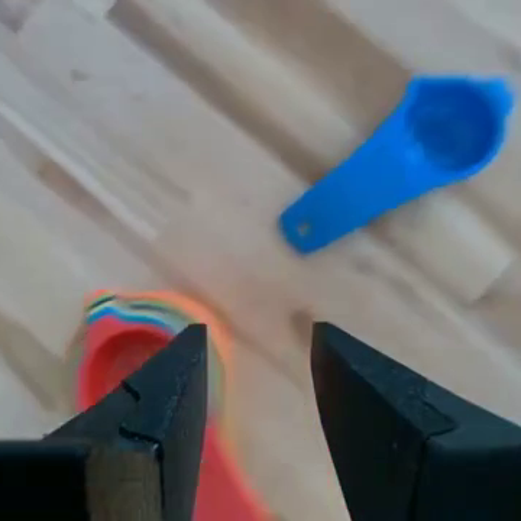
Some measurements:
how to center the jaws on the blue handle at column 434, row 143? left or right, up or down, how much Right 0.106 meters / up 0.026 meters.
How far past the fingertips, in the pointing direction, is the blue handle? 0.166 meters.
